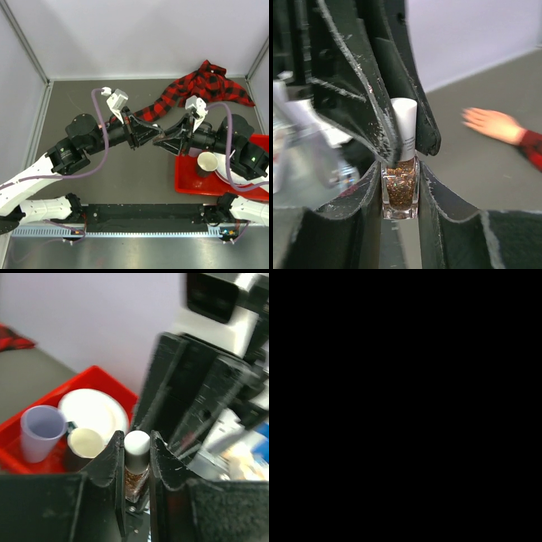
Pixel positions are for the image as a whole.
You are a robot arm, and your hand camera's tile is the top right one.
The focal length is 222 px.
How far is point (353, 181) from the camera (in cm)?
63.1
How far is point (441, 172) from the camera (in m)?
0.578
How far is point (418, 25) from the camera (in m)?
0.702
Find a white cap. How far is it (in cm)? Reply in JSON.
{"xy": [405, 125], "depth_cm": 11.0}
